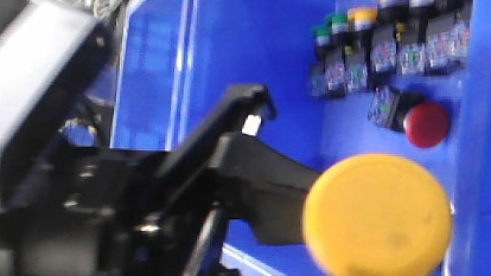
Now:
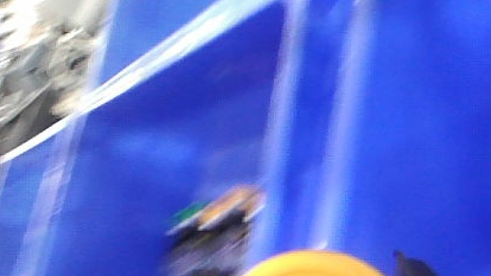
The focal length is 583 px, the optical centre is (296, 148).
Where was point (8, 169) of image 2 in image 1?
[138, 18]
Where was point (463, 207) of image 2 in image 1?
out of view
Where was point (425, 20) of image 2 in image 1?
out of view
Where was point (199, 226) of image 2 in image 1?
[349, 33]
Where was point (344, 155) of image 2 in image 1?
out of view
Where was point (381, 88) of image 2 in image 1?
out of view
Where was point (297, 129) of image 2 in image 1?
out of view
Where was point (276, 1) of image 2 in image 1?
out of view
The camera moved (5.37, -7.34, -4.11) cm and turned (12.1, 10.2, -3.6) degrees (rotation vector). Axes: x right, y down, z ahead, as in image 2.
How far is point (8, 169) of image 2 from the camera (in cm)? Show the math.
Same point in image 1: (138, 18)
Lens distortion: small
With the camera's turn undone = (138, 18) rotated by (-12.1, -10.2, 3.6) degrees = (31, 126)
Parallax in y = 126 − 169 = -43 px
Pixels from centre = 126 − 148 = -22 px
Depth = (focal length × move down − pixels from centre × move ahead) / parallax = (583 × (-7.34) − (-22) × (-4.11)) / (-43) = (-4279.22 − 90.42) / (-43) = -4369.64 / (-43) = 101.6 cm
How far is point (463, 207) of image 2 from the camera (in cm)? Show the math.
Same point in image 1: out of view, so can't triangulate
Estimated depth ≈ 28.6 cm
